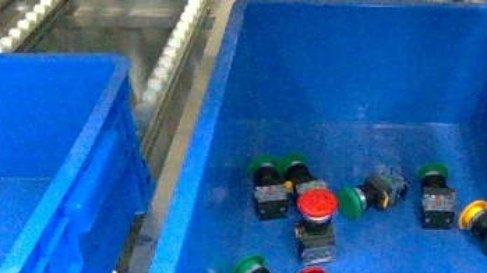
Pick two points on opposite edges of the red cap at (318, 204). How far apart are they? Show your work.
Physical size ≈ 3.9 cm
Endpoints: (297, 204), (336, 204)
Apparent size = 336 - 297 = 39 px
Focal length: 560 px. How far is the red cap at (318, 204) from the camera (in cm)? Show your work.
Distance from the camera = focal length × physical size / apparent size = 560 × 3.9 / 39 = 56.0 cm
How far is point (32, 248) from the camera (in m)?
0.371
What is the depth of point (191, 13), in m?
1.068
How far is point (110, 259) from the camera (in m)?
0.537
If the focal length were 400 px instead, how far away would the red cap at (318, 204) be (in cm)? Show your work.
Distance from the camera = focal length × physical size / apparent size = 400 × 3.9 / 39 = 40.0 cm
